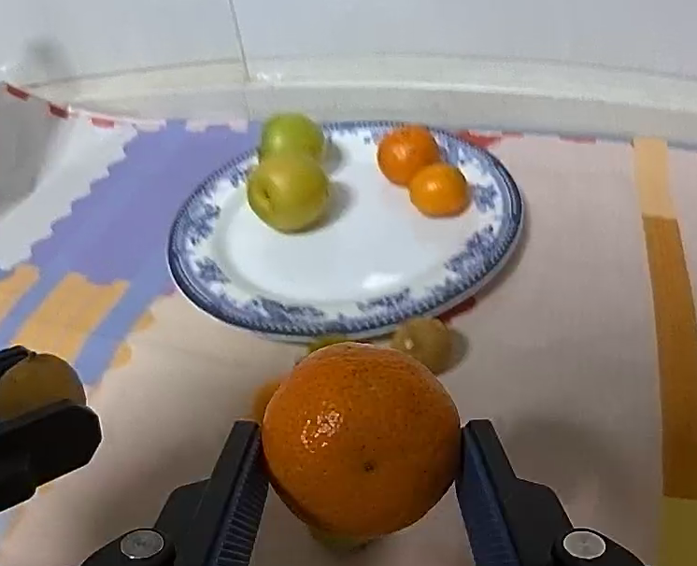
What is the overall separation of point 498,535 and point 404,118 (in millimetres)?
385

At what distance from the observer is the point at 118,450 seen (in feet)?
0.838

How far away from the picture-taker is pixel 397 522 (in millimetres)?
106

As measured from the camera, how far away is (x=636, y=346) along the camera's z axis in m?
0.258

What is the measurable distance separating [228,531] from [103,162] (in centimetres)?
47.5

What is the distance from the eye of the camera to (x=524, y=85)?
386 millimetres

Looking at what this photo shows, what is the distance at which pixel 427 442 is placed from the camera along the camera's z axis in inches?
4.11

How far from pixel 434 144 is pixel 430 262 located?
95 millimetres

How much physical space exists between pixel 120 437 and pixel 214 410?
50 millimetres

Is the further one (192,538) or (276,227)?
(276,227)

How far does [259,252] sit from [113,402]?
0.127 m

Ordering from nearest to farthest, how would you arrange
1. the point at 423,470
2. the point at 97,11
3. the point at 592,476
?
the point at 423,470 < the point at 592,476 < the point at 97,11

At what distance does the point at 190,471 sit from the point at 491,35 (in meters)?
0.340

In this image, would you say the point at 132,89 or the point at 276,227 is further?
the point at 132,89

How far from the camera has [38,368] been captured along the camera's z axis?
0.133m

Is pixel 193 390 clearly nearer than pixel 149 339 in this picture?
Yes

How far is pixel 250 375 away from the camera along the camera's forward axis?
0.281m

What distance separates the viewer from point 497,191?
34.8cm

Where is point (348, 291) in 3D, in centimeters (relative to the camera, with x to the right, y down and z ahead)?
(0.0, 0.5, 31.2)

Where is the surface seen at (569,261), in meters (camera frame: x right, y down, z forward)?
(0.125, -0.012, 0.309)

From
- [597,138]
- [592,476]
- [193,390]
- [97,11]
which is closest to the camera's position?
[592,476]

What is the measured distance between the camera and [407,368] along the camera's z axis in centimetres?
11.3

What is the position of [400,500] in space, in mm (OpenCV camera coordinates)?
(10, 41, 103)
